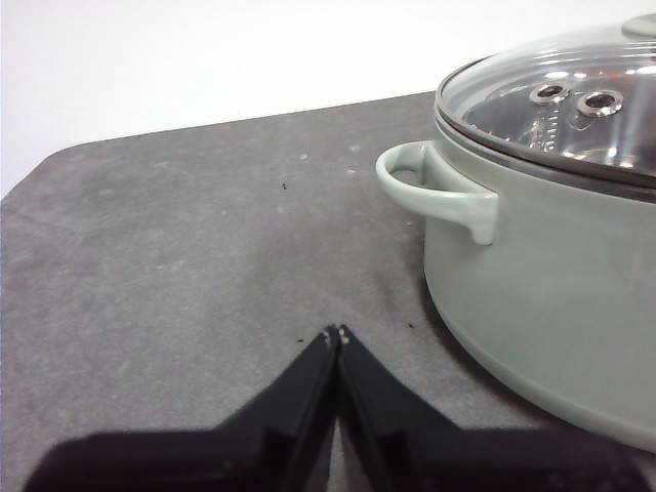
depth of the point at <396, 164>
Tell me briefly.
0.245 m or so.
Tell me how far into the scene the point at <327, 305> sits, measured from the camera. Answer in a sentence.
The point at <327, 305> sits about 0.333 m away.
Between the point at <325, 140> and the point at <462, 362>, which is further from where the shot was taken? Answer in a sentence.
The point at <325, 140> is more distant.
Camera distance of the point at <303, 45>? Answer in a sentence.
It's about 0.697 m away.
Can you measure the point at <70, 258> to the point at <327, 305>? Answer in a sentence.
That's roughly 0.258 m.
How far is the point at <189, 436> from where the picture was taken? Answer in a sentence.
The camera is 0.057 m from the point at <189, 436>.
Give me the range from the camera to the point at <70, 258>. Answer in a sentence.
It's roughly 0.429 m from the lens.
